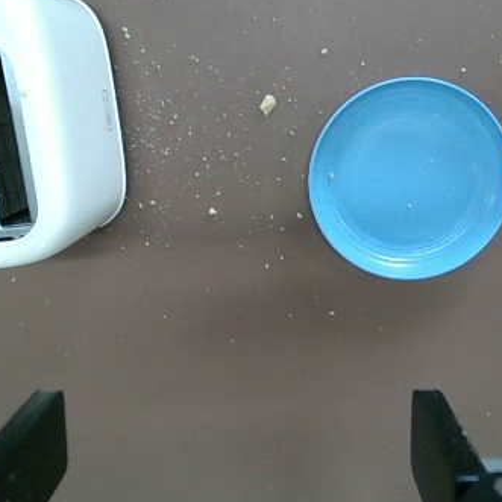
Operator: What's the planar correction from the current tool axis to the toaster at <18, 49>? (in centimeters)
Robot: 18 cm left, 13 cm up
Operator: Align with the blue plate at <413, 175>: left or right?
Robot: right
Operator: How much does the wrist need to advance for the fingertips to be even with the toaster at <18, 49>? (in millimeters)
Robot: 268 mm
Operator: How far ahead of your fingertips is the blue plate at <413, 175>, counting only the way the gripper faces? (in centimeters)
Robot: 42 cm
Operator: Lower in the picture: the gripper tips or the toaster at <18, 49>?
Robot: the gripper tips
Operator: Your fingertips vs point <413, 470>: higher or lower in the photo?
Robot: higher
